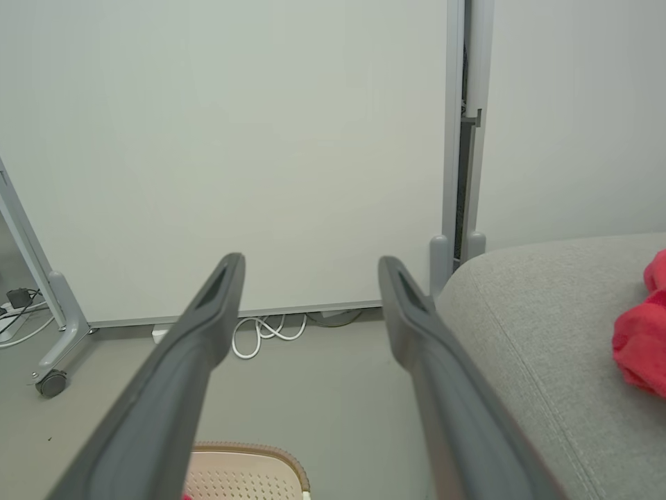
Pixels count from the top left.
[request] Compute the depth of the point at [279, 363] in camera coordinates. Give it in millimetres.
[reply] about 810 millimetres
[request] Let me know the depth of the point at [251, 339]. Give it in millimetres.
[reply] about 896 millimetres
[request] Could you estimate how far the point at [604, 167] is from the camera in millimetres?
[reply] about 708 millimetres
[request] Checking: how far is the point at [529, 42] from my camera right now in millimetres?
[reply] about 610 millimetres
